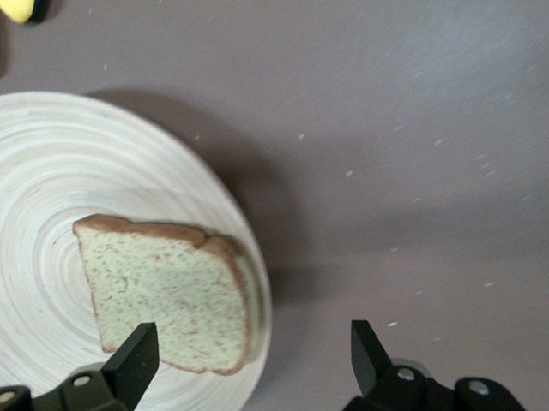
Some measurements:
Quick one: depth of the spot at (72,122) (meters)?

0.226 m

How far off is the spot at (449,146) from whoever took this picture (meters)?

0.214 m

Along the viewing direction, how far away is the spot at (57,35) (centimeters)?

24.5 cm

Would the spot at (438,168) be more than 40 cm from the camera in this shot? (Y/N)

N

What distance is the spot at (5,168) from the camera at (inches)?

10.1 in

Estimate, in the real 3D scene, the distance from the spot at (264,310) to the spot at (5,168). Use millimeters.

230 mm

